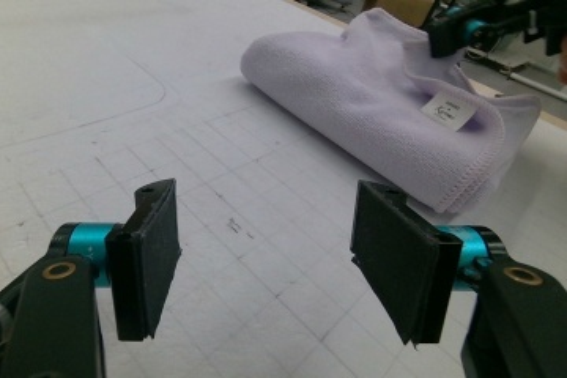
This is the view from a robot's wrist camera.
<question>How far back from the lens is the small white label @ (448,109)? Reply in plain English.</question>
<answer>As far as I can tell, the small white label @ (448,109) is 22.5 cm from the camera.</answer>
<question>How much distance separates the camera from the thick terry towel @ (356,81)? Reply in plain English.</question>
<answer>Along the camera's viewing axis, the thick terry towel @ (356,81) is 23.6 cm out.</answer>
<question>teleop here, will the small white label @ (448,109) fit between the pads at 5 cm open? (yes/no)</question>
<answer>Yes</answer>
